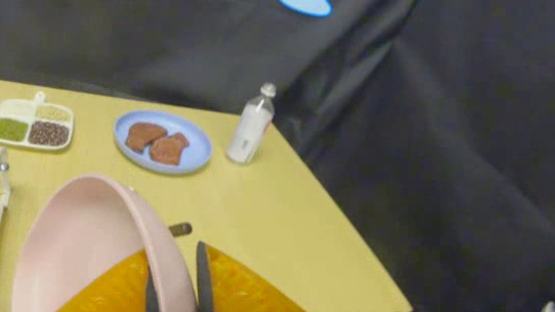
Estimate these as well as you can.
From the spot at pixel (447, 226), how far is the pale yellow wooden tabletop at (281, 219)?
0.592 m

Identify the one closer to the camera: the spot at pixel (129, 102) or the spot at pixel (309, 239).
the spot at pixel (309, 239)

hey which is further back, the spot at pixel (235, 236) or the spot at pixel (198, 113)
the spot at pixel (198, 113)

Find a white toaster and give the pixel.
I can't spot any white toaster.

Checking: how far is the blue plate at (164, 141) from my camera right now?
0.638 m

